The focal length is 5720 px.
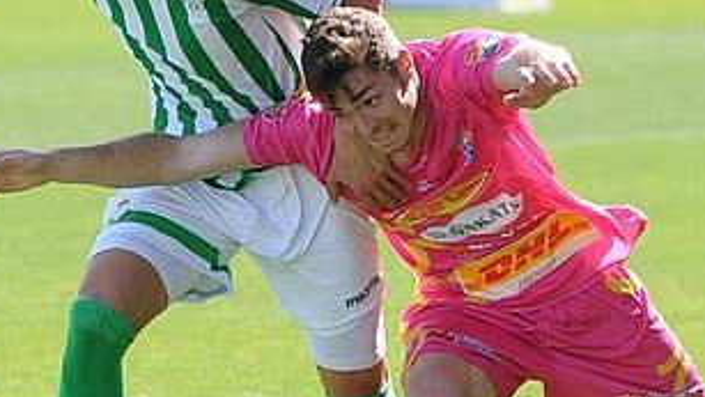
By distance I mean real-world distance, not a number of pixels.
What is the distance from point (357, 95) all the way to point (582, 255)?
2.85ft

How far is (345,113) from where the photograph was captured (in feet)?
38.4

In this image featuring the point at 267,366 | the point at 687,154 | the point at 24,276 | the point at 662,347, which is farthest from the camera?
the point at 687,154

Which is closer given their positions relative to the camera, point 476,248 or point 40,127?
point 476,248

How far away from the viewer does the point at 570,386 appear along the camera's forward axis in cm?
1218

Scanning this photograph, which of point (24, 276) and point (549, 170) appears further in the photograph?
point (24, 276)

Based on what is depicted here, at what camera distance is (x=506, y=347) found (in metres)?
12.2

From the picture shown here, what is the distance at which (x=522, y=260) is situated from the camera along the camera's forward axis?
40.1ft

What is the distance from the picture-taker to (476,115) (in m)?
12.1

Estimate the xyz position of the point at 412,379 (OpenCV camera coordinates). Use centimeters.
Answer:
(13, 39, 1214)

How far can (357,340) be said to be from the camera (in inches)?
525

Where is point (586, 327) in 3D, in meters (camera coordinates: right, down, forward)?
(0.50, 0.27, 12.16)

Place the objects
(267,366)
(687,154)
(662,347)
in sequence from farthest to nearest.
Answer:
(687,154) → (267,366) → (662,347)

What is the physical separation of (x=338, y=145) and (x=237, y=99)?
1264 millimetres

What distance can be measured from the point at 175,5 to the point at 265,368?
6458mm

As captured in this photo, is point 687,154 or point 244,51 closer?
point 244,51

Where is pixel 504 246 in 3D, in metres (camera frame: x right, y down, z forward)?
(0.32, 0.10, 12.21)

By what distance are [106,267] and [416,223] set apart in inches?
44.8

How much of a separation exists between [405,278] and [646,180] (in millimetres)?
5994

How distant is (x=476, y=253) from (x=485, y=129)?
0.30m

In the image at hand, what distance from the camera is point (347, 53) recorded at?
11.5 meters

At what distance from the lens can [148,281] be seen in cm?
1316

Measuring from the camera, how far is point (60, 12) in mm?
52529
